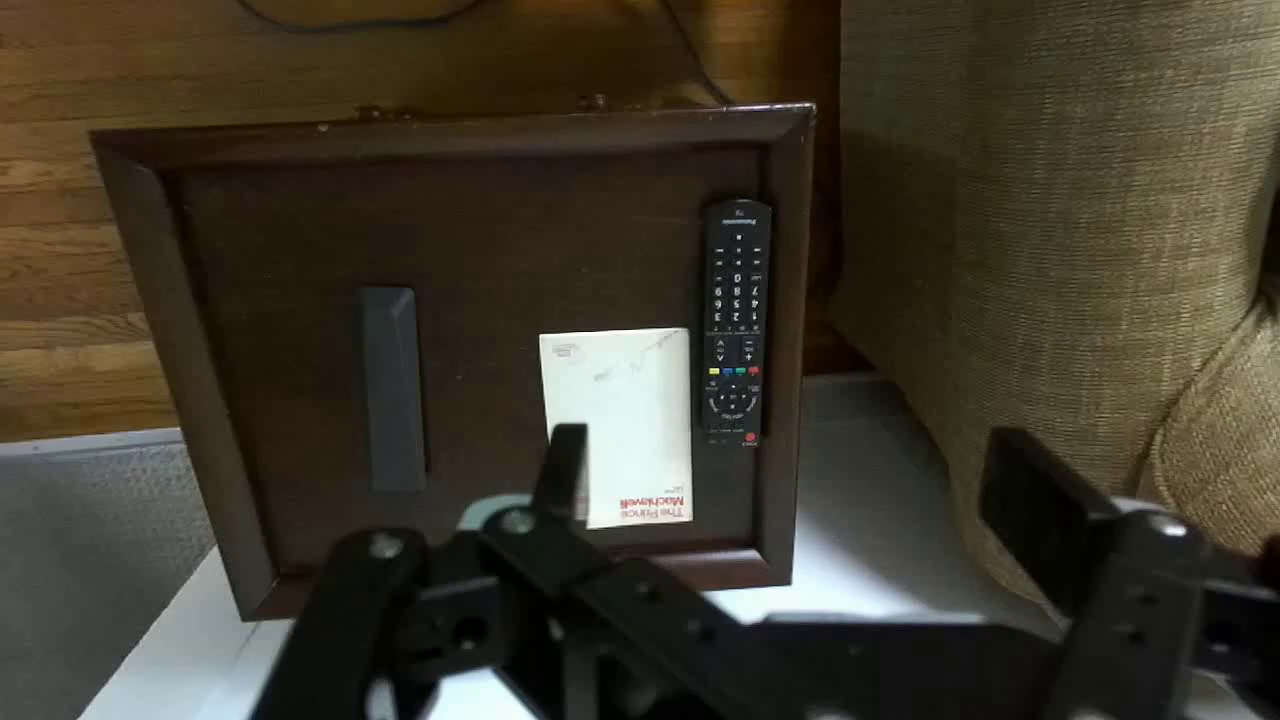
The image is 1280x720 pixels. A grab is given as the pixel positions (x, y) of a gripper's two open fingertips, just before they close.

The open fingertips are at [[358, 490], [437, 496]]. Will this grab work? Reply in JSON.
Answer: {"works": false, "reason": "slips"}

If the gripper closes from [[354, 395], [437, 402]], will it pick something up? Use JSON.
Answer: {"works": true}

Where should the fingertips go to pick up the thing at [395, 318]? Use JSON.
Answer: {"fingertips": [[357, 391], [433, 394]]}

